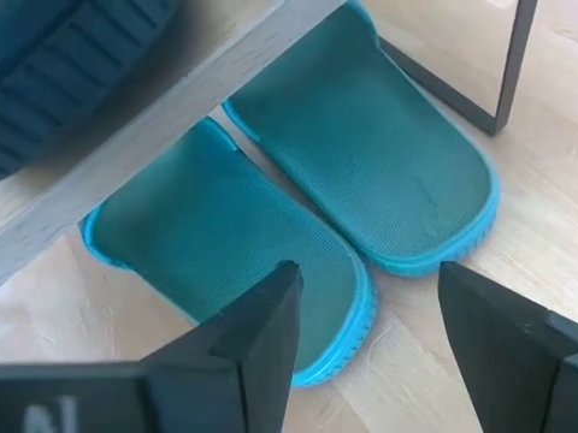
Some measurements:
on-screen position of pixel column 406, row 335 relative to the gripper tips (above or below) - Below
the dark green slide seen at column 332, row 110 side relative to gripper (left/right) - Left
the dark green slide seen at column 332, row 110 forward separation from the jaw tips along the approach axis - 145 mm
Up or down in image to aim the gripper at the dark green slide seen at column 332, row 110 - Up
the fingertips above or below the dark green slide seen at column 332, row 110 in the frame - Below
